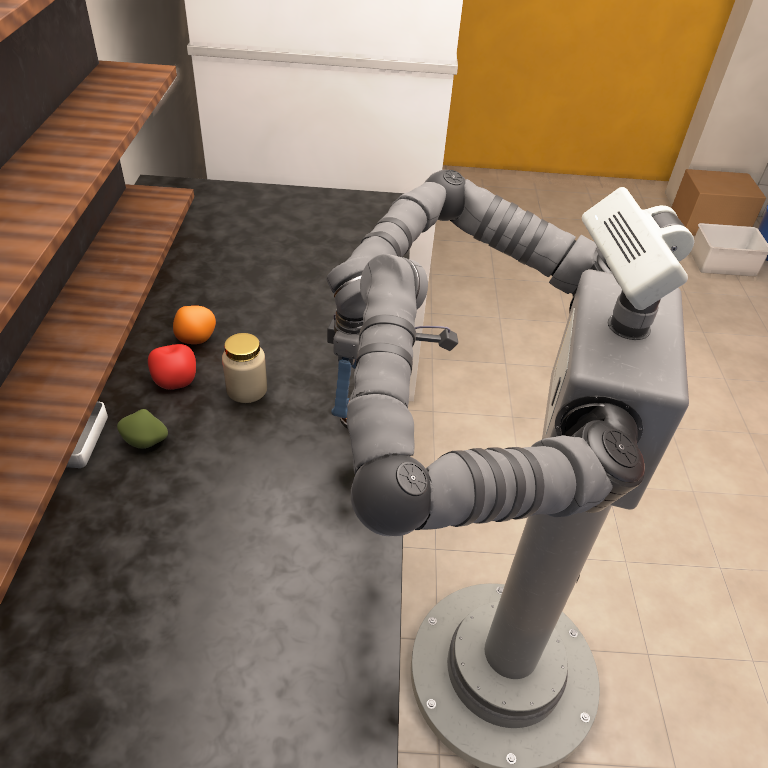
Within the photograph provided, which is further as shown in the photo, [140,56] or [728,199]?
[728,199]

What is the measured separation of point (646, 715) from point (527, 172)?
3278mm

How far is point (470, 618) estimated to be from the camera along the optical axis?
201.1 centimetres

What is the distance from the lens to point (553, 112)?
13.448ft

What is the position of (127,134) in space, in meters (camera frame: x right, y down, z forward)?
(-0.526, -0.511, 1.429)

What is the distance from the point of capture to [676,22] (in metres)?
3.741

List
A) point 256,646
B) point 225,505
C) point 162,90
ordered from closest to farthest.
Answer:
point 256,646 → point 225,505 → point 162,90

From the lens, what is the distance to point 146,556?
46.62 inches

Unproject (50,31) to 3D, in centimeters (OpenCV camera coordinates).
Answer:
(-69.1, -73.1, 144.5)

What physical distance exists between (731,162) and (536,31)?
1.310m

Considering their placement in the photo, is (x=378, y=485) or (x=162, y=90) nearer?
(x=378, y=485)

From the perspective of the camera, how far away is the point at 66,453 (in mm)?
1246

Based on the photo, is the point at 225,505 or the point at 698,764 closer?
the point at 225,505

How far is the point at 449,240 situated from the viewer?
372.8 centimetres

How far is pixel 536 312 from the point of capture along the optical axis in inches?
130.42

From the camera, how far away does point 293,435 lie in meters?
1.400

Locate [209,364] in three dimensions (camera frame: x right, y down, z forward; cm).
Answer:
(-38.4, -4.3, 153.6)

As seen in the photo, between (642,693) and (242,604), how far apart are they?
56.33 inches

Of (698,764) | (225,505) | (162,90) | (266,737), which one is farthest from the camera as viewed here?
(698,764)

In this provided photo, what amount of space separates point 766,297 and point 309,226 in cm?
263.5

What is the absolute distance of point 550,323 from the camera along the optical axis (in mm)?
3257

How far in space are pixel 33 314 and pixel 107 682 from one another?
2.602ft

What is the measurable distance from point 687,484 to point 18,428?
2.255 metres
